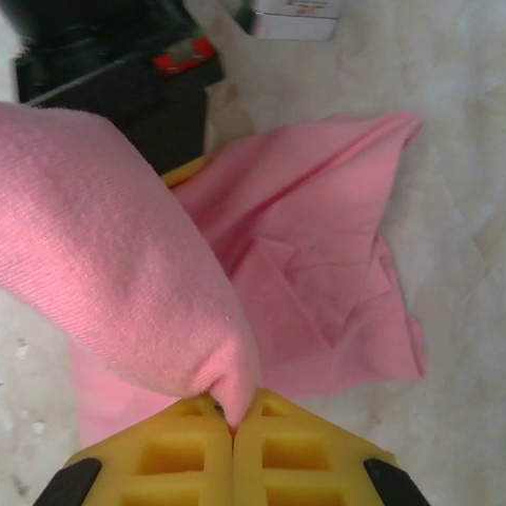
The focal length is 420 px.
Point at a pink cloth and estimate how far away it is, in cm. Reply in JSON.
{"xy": [1, 178], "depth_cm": 6.5}
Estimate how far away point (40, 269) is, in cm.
6.7
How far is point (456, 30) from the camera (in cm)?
26.2
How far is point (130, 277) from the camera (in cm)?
7.3
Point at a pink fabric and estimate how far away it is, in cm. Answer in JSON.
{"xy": [43, 197], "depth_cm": 6.7}
